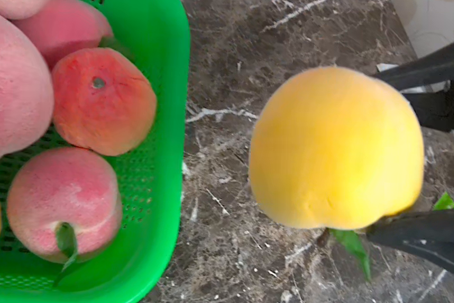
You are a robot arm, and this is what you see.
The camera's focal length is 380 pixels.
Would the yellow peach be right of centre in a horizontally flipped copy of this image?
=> no
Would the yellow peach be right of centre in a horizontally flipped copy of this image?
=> no
